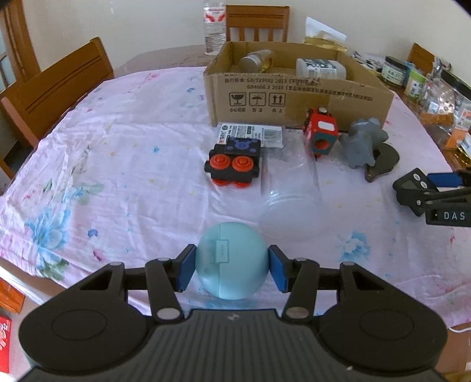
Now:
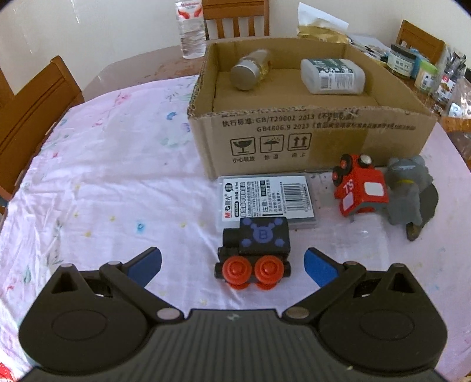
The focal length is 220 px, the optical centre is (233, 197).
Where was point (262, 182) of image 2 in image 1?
[249, 127]
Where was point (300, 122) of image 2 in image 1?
[276, 84]
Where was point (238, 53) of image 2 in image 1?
[248, 50]
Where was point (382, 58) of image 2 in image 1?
[378, 69]
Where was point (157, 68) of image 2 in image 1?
[182, 59]
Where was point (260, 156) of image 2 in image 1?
[249, 108]
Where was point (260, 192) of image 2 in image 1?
[246, 131]
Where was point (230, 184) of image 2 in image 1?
[226, 126]
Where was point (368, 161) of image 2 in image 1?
[325, 111]
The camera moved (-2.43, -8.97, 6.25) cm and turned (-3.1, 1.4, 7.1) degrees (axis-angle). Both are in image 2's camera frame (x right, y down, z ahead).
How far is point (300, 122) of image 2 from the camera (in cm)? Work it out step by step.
In image 1: (276, 84)
Lens distortion: too large to triangulate
Depth: about 15.6 cm
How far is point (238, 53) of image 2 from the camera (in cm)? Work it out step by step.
In image 1: (248, 50)
Lens distortion: too large to triangulate
Depth: about 31.1 cm
